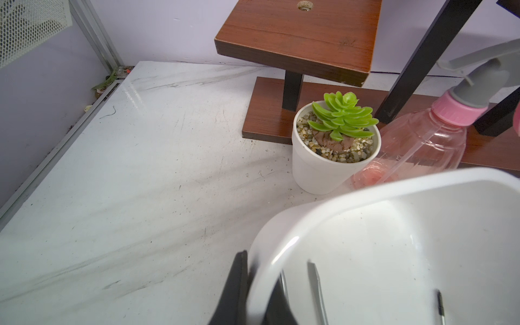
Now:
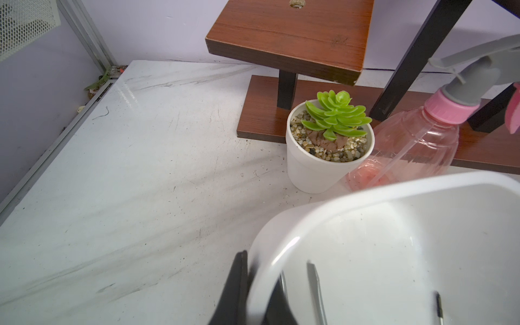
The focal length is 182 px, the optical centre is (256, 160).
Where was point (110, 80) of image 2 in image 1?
[117, 80]
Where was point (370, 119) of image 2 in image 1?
[376, 121]
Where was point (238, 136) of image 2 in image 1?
[243, 136]
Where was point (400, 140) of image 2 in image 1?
[406, 141]
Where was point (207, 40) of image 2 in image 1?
[216, 40]
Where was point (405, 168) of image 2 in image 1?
[410, 171]
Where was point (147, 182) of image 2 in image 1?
[153, 181]
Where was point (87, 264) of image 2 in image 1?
[94, 260]
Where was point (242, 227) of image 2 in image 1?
[247, 227]
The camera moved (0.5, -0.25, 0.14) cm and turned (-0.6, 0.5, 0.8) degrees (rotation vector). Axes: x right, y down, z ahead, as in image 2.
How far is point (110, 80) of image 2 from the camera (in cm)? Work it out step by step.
In image 1: (117, 80)
Lens distortion: small
With the camera's turn undone = (117, 80) rotated by (0.6, -0.5, -0.8) degrees = (113, 79)
Shift in x = 113 - 110 = 3 px, too small to triangulate
Depth ~ 43.3 cm
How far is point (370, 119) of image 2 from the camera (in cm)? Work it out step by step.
In image 1: (376, 121)
Lens distortion: small
With the camera's turn undone = (376, 121) rotated by (0.6, -0.5, -0.8) degrees = (373, 118)
Shift in x = 373 - 370 = 3 px, too small to triangulate
Depth ~ 18.3 cm
